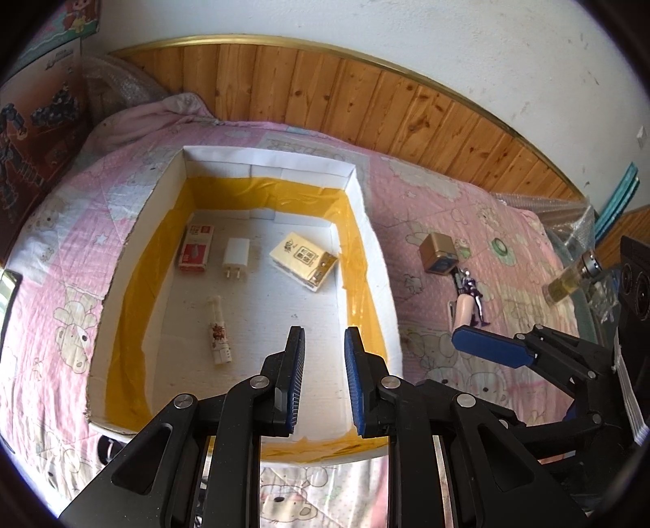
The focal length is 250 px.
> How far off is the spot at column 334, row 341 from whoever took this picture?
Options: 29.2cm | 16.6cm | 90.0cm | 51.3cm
29.2cm
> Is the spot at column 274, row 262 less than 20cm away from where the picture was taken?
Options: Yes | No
No
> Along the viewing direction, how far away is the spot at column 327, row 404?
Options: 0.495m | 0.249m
0.249m
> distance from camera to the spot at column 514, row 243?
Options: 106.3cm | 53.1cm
53.1cm
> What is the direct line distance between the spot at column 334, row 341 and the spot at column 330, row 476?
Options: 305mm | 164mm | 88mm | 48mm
164mm
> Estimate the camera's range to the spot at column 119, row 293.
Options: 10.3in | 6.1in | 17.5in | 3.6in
6.1in
